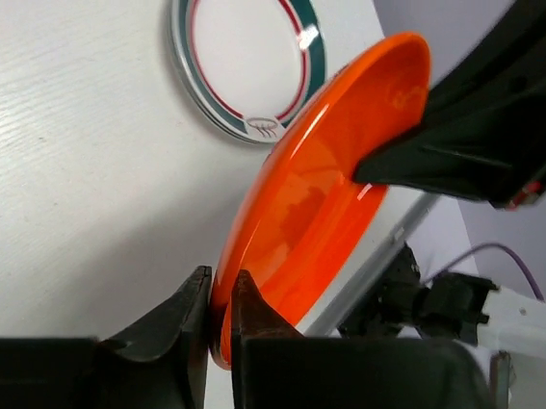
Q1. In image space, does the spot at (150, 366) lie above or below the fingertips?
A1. below

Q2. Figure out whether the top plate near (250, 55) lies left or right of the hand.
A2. right

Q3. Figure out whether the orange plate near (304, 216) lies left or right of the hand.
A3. right

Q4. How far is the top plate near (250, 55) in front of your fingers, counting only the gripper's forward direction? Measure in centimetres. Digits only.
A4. 32.5

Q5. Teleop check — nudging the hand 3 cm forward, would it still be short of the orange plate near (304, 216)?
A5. yes

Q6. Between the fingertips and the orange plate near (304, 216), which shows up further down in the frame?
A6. the fingertips

